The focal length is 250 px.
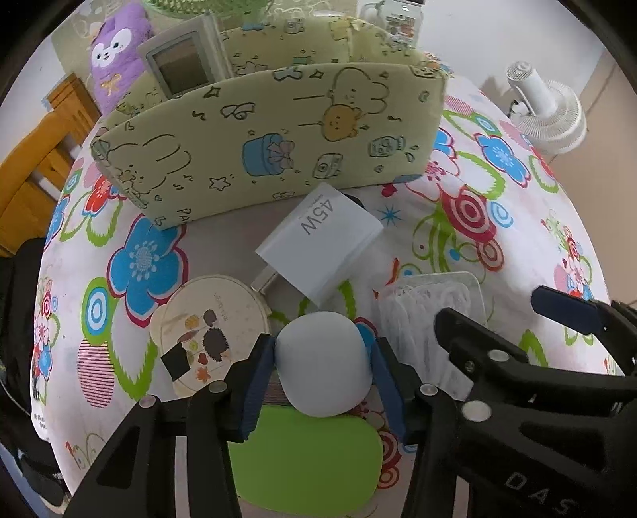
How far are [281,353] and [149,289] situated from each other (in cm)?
11.3

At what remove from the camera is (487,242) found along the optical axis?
16.1 centimetres

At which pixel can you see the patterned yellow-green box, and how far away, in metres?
[270, 132], 0.105 metres

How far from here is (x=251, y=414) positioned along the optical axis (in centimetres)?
7.1

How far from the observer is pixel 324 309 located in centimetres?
14.3

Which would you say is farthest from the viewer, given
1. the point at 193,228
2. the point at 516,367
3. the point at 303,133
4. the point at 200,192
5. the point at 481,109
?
the point at 481,109

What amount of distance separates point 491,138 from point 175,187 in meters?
0.34

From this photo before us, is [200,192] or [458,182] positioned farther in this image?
[458,182]

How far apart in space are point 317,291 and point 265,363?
43 mm

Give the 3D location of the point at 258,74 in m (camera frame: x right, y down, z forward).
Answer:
(-0.026, -0.086, 0.074)

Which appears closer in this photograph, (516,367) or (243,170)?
(516,367)

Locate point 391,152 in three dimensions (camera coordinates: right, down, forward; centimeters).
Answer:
(4.4, -7.8, 13.4)

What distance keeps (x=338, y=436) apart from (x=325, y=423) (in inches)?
0.44

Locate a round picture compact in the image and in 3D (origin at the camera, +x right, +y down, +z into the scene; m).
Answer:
(207, 334), at (-0.066, 0.033, 0.128)

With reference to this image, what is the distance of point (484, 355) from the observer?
0.226ft

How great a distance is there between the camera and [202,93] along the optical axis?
2.88 inches

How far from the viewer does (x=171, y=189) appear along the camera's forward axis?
12.1cm

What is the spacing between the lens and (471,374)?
0.228 feet

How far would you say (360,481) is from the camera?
10.3 cm
